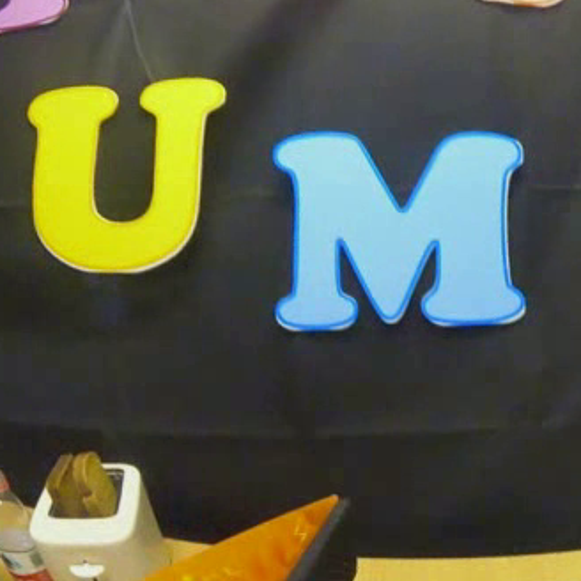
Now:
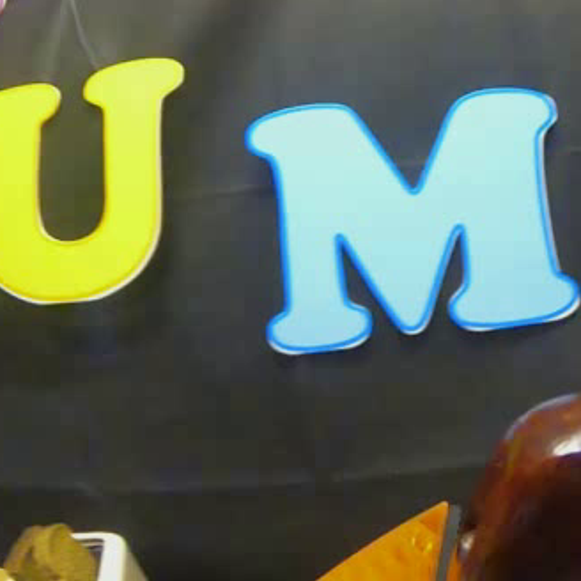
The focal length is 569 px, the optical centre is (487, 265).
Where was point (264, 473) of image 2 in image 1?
[257, 424]
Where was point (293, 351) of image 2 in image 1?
[294, 328]
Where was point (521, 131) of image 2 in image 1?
[493, 170]
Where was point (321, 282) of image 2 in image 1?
[322, 275]
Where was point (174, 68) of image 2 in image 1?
[218, 89]
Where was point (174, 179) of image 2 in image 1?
[211, 181]
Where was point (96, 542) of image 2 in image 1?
[116, 472]
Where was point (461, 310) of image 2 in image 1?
[430, 308]
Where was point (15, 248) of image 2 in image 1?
[69, 224]
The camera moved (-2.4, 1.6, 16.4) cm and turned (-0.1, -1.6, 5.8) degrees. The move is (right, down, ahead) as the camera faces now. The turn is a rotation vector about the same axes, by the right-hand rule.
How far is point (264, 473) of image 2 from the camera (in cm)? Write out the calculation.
Same point in image 1: (257, 424)
Lens distortion: too large to triangulate
Estimated depth ~ 55.7 cm
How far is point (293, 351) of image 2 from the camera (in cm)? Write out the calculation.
Same point in image 1: (294, 328)
Lens distortion: too large to triangulate
Estimated depth ~ 56.8 cm
